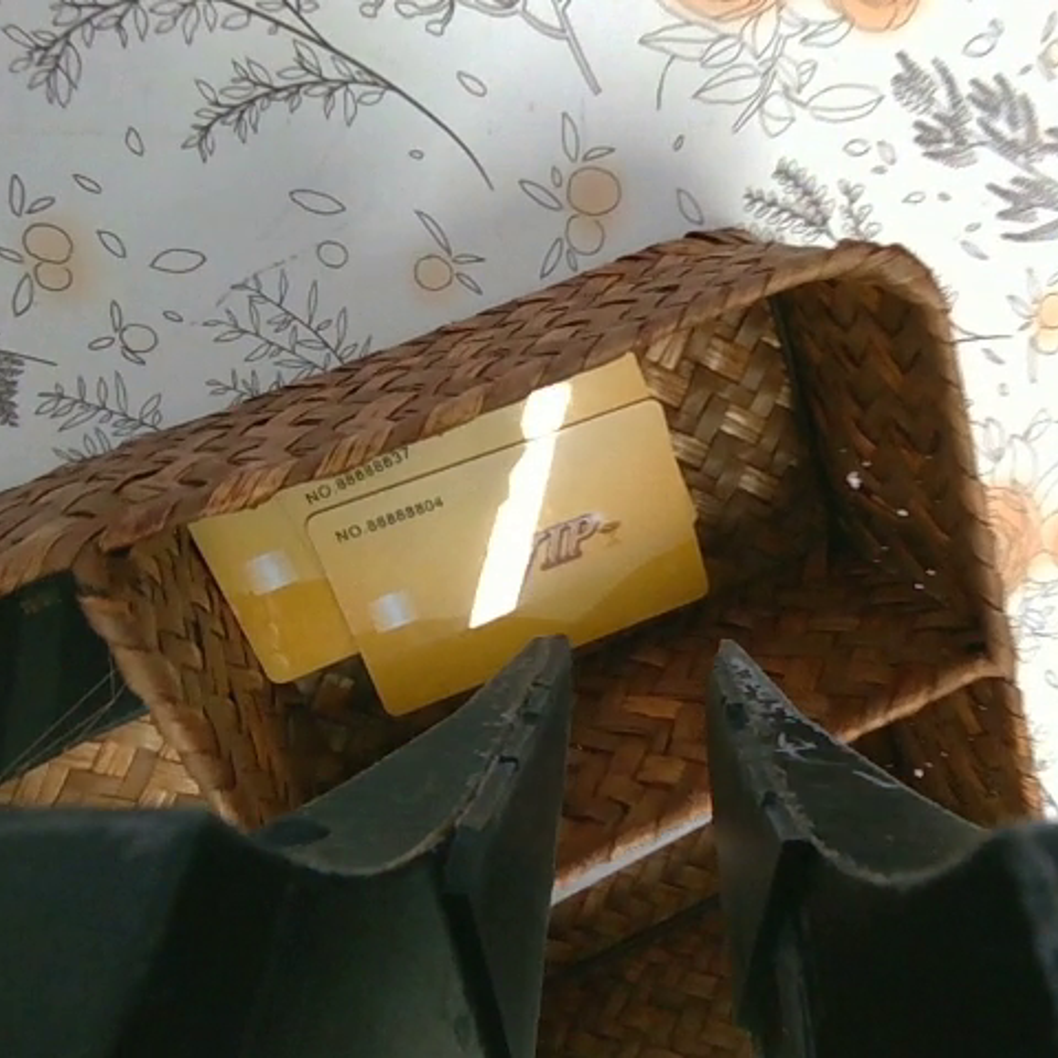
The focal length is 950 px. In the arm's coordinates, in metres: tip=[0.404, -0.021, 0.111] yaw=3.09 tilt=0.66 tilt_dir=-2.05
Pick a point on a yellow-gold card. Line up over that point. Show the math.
Yellow-gold card: pixel (530, 545)
Where the gripper would land: (532, 528)
Gap right in the image ~ 0.000 m
Gap up in the image ~ -0.004 m
Image right, in the arm's axes = (cos(yaw), sin(yaw)) = (cos(3.09), sin(3.09)) = (-0.999, 0.052)
Image up, in the arm's axes = (-sin(yaw), cos(yaw)) = (-0.052, -0.999)
Move = gap right * image right + gap up * image up = 0.000 * (-0.999, 0.052) + (-0.004) * (-0.052, -0.999) = (0.000, 0.004) m
Target = tip + move = (0.404, -0.021) + (0.000, 0.004) = (0.404, -0.017) m
Length of the move = sqrt(0.000**2 + 0.004**2) = 0.004 m
Already lined up (within 0.02 m)? 0.004 < 0.02, so yes
